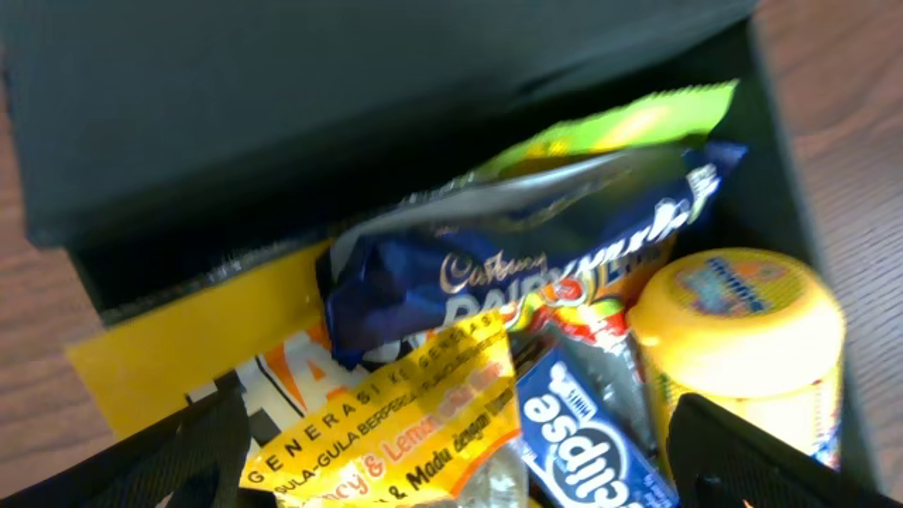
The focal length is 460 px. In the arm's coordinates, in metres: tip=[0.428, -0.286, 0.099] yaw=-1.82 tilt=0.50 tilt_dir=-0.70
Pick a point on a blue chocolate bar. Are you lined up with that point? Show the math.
Blue chocolate bar: pixel (590, 470)
Spot straight below the gripper: (421, 373)
Error right in the picture ≈ 0.063 m
Error up in the picture ≈ -0.042 m
Picture right, in the arm's axes = (cos(yaw), sin(yaw)) = (cos(-1.82), sin(-1.82)) = (-0.247, -0.969)
Picture up, in the arm's axes = (-sin(yaw), cos(yaw)) = (0.969, -0.247)
Move = error right * picture right + error up * picture up = 0.063 * (-0.247, -0.969) + (-0.042) * (0.969, -0.247) = (-0.056, -0.051) m
Goal = tip + move = (0.428, -0.286) + (-0.056, -0.051) = (0.372, -0.337) m
Distance to move = sqrt((-0.056)^2 + (-0.051)^2) = 0.076 m
Lined up (within 0.02 m)? 0.076 >= 0.02, so no
